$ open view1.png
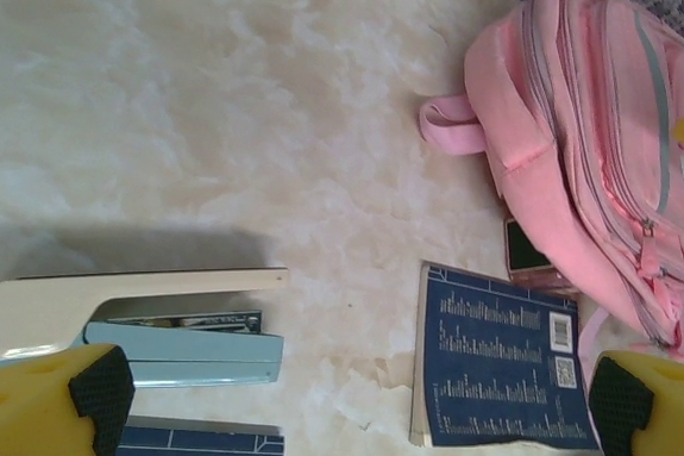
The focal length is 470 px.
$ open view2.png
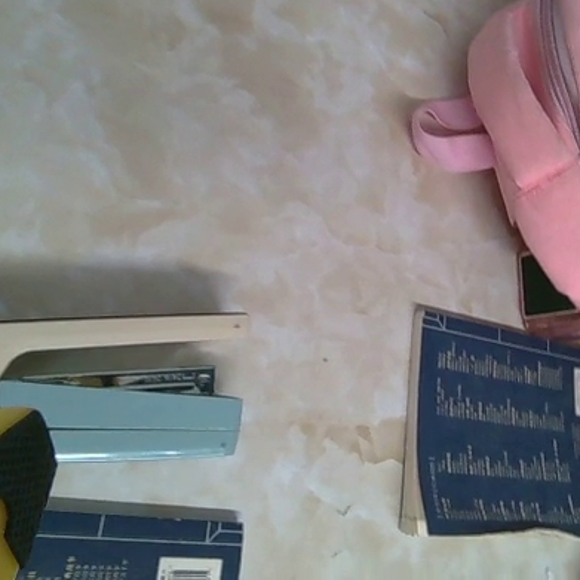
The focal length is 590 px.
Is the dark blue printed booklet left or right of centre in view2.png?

right

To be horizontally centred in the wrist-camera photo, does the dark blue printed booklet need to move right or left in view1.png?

left

